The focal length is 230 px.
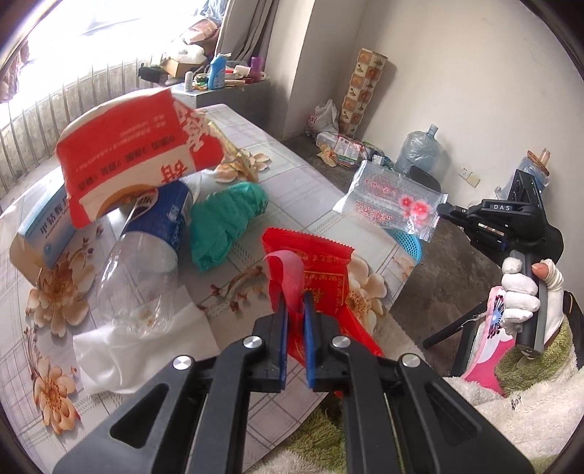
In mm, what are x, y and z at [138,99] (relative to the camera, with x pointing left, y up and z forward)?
(112, 107, 109)

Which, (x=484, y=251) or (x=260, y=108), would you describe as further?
(x=260, y=108)

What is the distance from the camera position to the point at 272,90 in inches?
48.38

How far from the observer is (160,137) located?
0.137m

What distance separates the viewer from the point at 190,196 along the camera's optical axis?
216 millimetres

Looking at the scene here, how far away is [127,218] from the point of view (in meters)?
0.231

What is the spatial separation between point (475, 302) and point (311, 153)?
4.379 ft

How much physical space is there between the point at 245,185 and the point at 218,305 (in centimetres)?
12.3

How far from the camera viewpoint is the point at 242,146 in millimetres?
377

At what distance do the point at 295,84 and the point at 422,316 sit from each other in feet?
4.715

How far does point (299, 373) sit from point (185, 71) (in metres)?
1.730

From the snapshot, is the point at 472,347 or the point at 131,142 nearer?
the point at 131,142

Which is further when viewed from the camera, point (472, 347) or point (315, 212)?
point (472, 347)

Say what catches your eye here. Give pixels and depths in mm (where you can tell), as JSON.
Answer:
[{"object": "green bag", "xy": [225, 218], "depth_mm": 197}, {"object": "red snack wrapper", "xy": [317, 269]}, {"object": "red-white bag", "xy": [134, 150], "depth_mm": 131}, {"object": "medicine box", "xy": [43, 230]}, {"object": "flowered table", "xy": [292, 171], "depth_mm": 350}]

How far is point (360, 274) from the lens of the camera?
0.246 meters

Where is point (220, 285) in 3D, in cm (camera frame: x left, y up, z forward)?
(6.9, -3.9, 20.9)

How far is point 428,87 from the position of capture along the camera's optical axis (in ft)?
3.420

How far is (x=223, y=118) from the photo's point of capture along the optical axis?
44.6cm
